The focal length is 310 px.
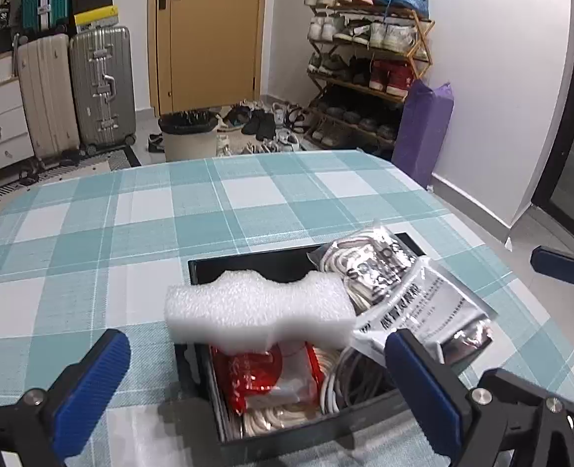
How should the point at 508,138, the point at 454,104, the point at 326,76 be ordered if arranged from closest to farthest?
the point at 508,138 < the point at 454,104 < the point at 326,76

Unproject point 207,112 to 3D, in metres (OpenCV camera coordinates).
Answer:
(-0.332, -0.523, 1.210)

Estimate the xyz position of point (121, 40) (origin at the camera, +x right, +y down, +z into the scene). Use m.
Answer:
(-0.859, -1.056, 1.221)

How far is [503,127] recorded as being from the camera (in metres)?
1.064

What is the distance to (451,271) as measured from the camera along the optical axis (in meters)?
0.329

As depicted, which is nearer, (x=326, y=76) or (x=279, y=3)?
(x=326, y=76)

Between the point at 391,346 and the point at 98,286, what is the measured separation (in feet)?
0.859

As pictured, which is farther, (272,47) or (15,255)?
(272,47)

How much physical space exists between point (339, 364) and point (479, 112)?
1455 millimetres

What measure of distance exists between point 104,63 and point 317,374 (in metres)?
1.762

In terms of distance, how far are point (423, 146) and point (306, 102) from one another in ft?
3.841

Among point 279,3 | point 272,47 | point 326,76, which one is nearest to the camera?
point 326,76

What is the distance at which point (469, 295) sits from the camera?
0.161 metres

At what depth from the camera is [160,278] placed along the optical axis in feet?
0.888

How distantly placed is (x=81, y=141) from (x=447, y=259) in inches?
73.61

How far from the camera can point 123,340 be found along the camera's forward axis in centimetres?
9.9

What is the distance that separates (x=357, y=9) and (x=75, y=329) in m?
1.686

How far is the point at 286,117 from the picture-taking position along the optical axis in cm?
193.2

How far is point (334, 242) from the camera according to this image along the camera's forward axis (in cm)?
20.9

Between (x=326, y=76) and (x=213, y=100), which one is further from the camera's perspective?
(x=213, y=100)

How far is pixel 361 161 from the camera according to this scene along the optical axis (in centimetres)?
54.9

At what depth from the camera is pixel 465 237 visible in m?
0.392

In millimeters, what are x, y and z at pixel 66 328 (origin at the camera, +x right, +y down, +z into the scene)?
(-189, 82, 204)
